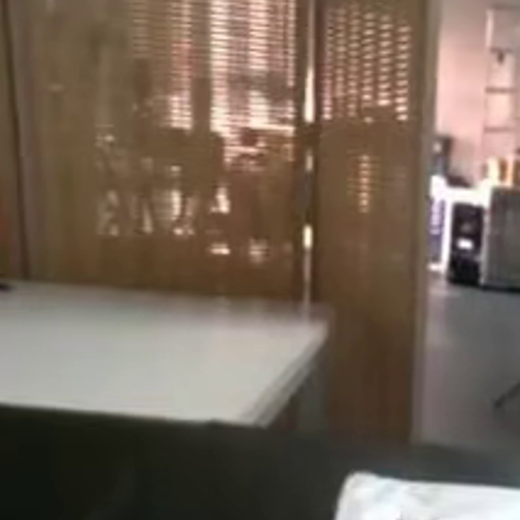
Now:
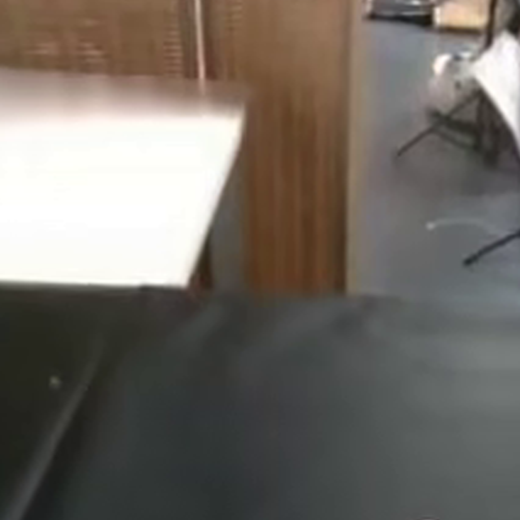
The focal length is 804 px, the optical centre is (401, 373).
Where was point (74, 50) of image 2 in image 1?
[206, 281]
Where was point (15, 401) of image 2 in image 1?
[91, 482]
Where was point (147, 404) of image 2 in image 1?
[191, 491]
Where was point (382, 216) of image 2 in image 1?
hidden
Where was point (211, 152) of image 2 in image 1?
[295, 348]
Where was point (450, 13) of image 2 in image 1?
out of view
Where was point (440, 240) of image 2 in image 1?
out of view
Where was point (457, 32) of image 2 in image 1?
out of view
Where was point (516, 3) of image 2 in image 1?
out of view
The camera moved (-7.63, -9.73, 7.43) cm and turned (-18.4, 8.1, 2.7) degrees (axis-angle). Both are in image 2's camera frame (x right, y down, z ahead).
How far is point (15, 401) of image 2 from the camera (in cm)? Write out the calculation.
Match in image 1: (91, 482)
Lens distortion: small
Without the rotation = (91, 482) rotated by (18.4, -8.1, -2.7) degrees = (-51, 238)
Parallax in y = 238 − 401 = -163 px
Pixels from centre = 238 − 373 = -135 px
Depth = (focal length × move down − pixels from centre × move ahead) ÷ parallax = (804 × (-9.73) − (-135) × 7.43) ÷ (-163) = (-7822.92 − (-1003.05)) ÷ (-163) = -6819.87 ÷ (-163) = 41.8 cm
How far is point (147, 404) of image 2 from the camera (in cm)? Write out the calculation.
Match in image 1: (191, 491)
Lens distortion: small
Without the rotation = (191, 491) rotated by (18.4, -8.1, -2.7) degrees = (62, 243)
Parallax in y = 243 − 404 = -161 px
Pixels from centre = 243 − 373 = -130 px
Depth = (focal length × move down − pixels from centre × move ahead) ÷ parallax = (804 × (-9.73) − (-130) × 7.43) ÷ (-161) = (-7822.92 − (-965.9)) ÷ (-161) = -6857.02 ÷ (-161) = 42.6 cm
